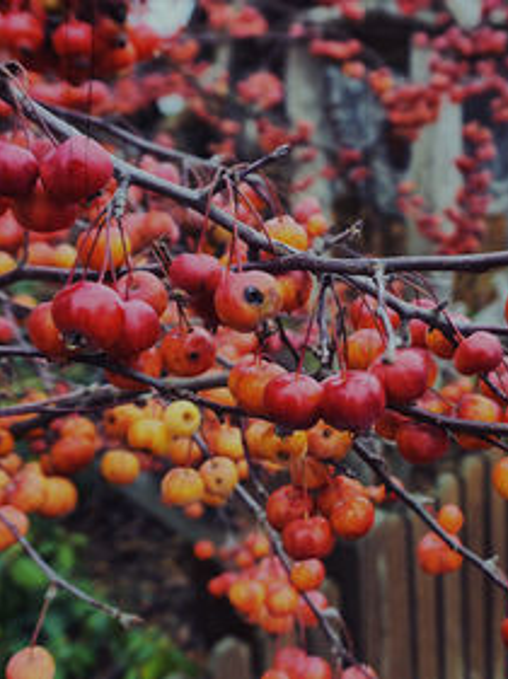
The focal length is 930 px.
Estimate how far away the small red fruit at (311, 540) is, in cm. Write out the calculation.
Edge pixels: (281, 538), (335, 538)
Physical size: about 2.4 cm
Apparent size = 335 - 281 = 54 px
Depth = focal length * physical size / apparent size = 930 * 2.4 / 54 = 41.3 cm
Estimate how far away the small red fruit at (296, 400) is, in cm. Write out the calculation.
Edge pixels: (262, 400), (322, 400)
Physical size: about 2.1 cm
Apparent size = 322 - 262 = 60 px
Depth = focal length * physical size / apparent size = 930 * 2.1 / 60 = 32.5 cm
